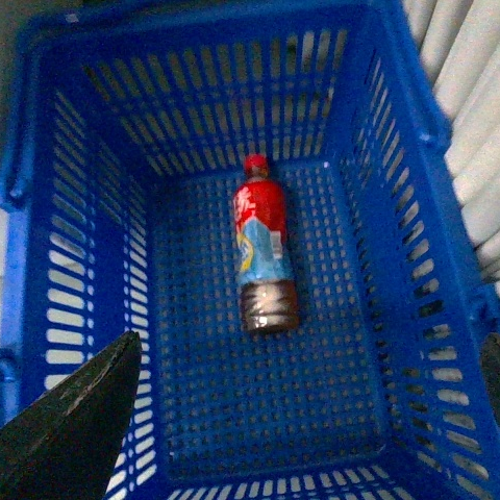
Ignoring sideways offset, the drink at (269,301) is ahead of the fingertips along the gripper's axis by thirty centimetres.
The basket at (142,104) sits forty centimetres from the gripper's fingertips.
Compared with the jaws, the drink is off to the left.
